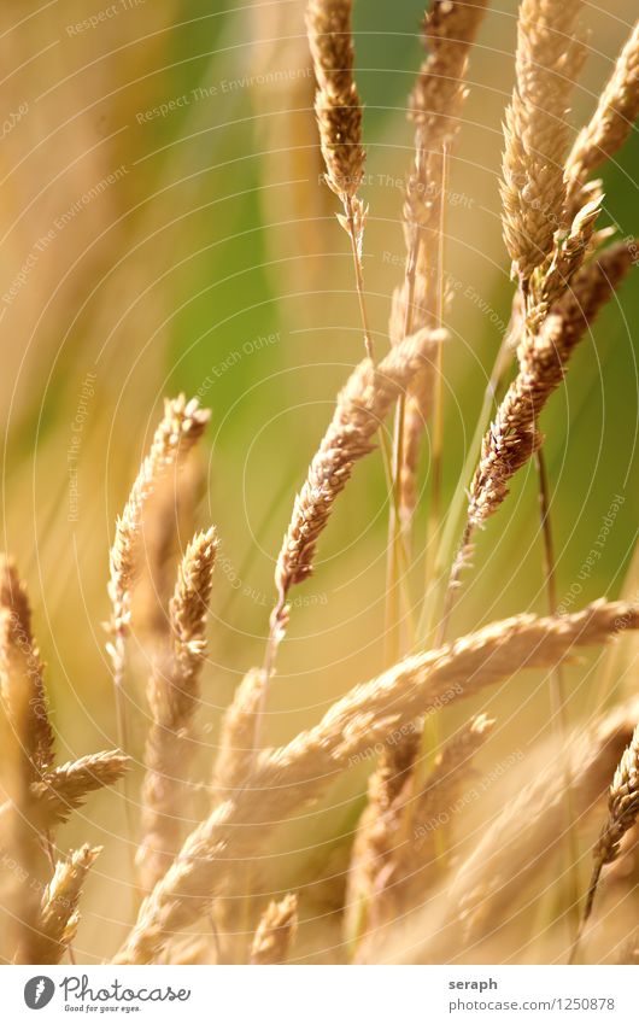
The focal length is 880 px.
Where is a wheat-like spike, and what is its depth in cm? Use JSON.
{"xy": [176, 708], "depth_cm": 18.2}
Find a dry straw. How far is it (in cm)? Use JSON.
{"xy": [351, 743], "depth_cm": 17.0}
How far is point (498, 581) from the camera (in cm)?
22.6
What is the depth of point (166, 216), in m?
0.22
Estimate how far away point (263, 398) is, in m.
0.22
